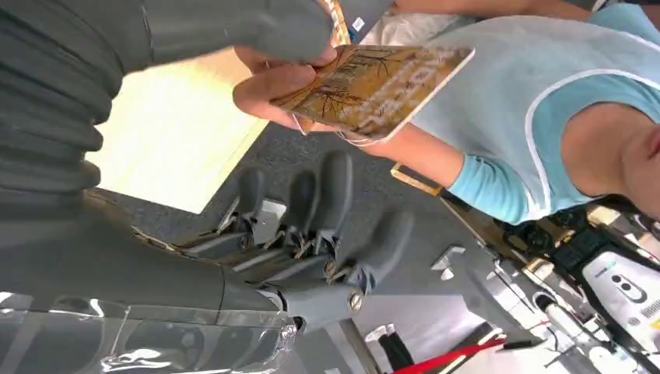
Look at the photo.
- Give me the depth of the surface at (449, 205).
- ~100.9 inches
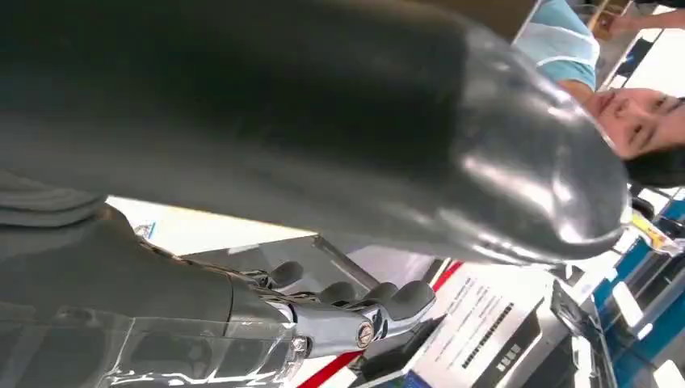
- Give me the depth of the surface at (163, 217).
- ~15.7 inches
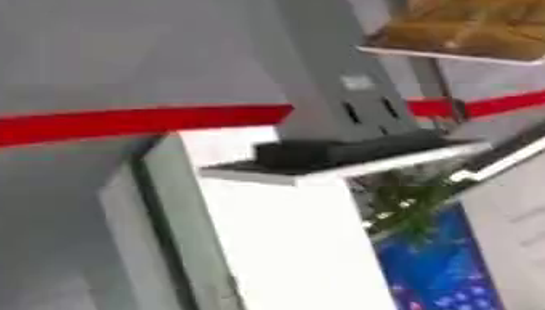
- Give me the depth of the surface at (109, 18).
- ~99.9 inches
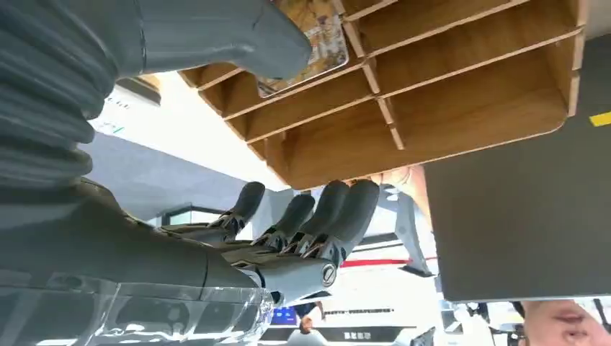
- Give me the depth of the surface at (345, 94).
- ~7.8 inches
